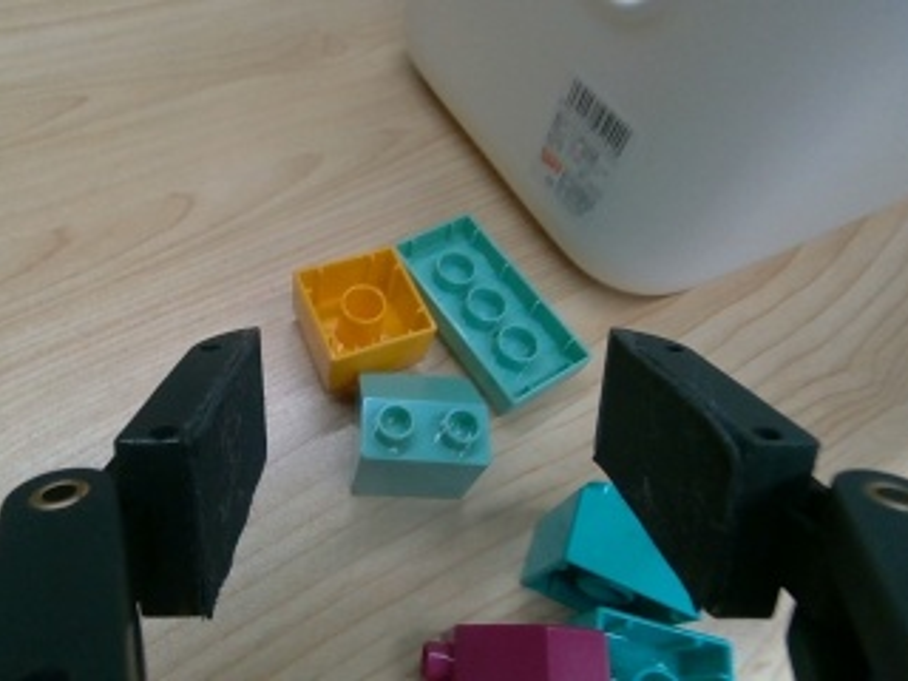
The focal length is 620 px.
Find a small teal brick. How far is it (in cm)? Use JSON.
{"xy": [424, 412], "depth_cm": 15.2}
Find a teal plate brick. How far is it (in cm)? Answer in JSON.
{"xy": [656, 651], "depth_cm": 14.1}
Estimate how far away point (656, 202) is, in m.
0.17
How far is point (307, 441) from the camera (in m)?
0.17
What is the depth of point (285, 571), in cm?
15.7
